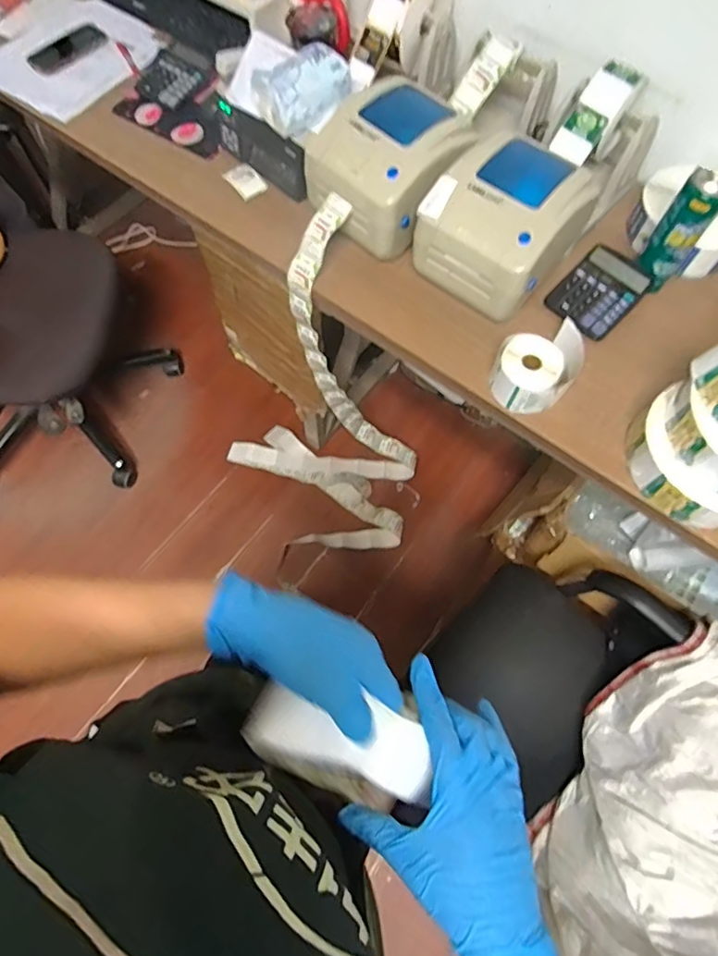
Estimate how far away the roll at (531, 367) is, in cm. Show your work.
Edges: (528, 333), (528, 415)
Physical size ≈ 12.4 cm
Size in the image = 415 - 333 = 82 px
Focal length ≈ 530 px
Distance from the camera = focal length · physical size / size in the image = 530 · 12.4 / 82 = 80.1 cm
